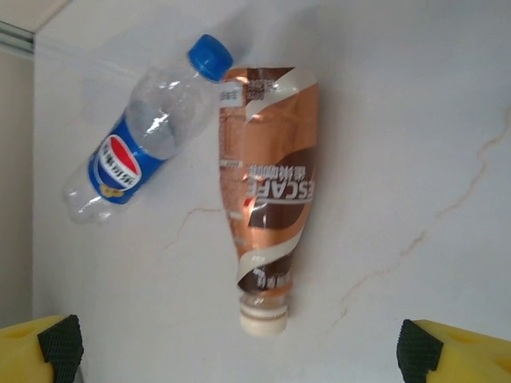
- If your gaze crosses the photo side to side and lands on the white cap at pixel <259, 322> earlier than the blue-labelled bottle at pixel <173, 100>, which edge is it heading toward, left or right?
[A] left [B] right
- A
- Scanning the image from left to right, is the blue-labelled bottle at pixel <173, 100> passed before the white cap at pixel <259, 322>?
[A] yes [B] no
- A
